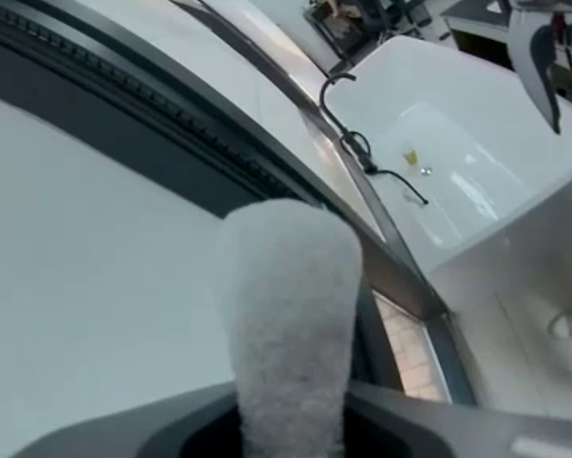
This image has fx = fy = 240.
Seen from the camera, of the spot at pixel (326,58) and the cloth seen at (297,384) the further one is the spot at pixel (326,58).
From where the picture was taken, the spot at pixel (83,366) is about 9.6 cm away.
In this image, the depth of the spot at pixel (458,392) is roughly 64.6 cm.
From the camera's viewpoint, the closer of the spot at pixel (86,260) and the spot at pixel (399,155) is the spot at pixel (86,260).
